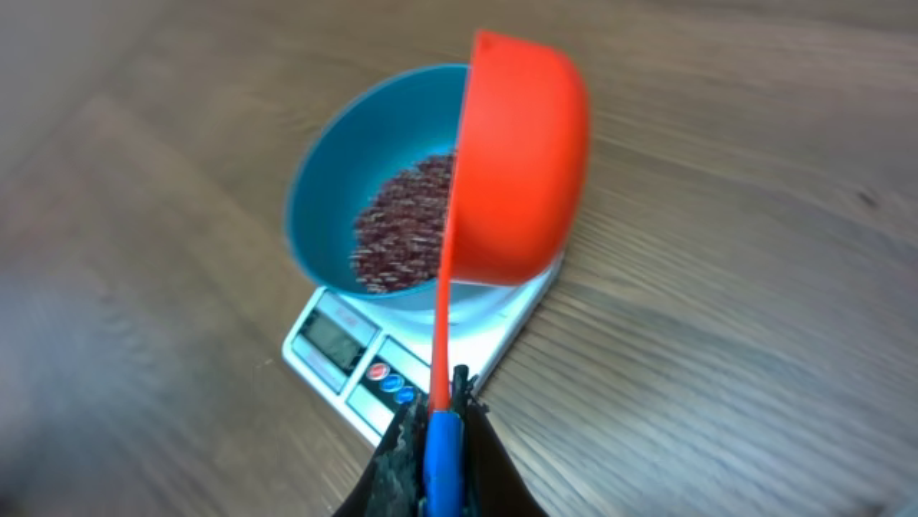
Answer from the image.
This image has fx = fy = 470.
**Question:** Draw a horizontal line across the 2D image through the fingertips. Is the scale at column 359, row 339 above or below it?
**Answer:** Above.

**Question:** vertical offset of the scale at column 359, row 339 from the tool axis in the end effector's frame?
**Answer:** Down 12.4 cm.

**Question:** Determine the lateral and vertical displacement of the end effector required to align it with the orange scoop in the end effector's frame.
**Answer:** Right 1.5 cm, up 4.9 cm.

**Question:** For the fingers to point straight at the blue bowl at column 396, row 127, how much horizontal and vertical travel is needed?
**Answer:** Left 4.5 cm, up 1.5 cm.

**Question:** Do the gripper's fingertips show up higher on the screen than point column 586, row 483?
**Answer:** Yes.

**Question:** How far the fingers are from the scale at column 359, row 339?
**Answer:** 25.3 cm.

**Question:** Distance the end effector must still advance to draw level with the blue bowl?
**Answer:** 28.3 cm.

